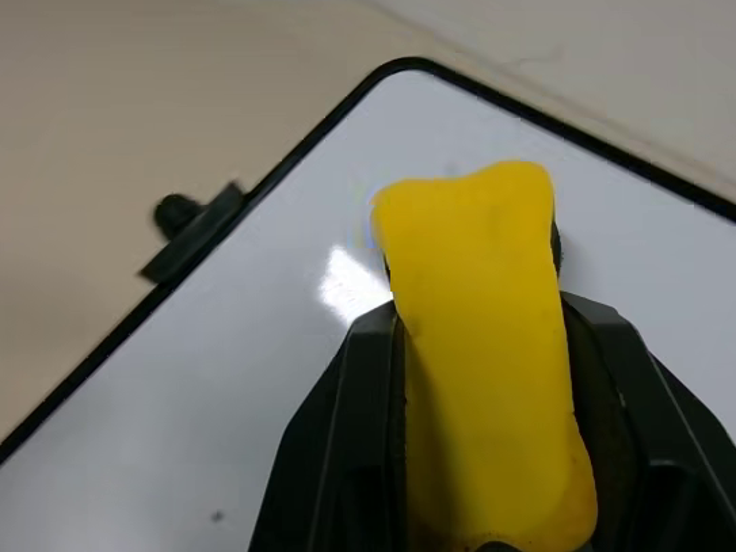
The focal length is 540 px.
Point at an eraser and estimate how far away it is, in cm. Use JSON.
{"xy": [480, 353], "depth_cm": 8.7}
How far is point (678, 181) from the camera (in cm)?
12.8
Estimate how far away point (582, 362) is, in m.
0.084
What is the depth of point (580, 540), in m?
0.074
